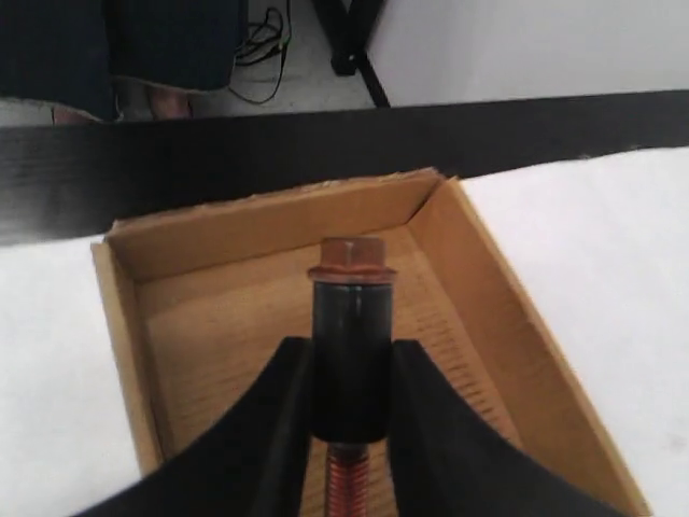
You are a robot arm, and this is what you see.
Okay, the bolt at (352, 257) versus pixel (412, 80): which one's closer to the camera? The closer one is the bolt at (352, 257).
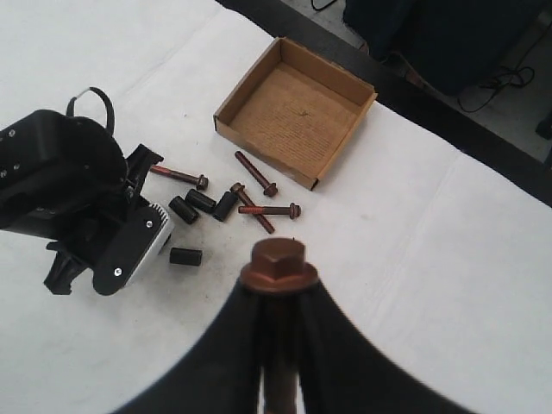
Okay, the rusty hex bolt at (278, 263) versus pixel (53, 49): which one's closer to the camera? The closer one is the rusty hex bolt at (278, 263).
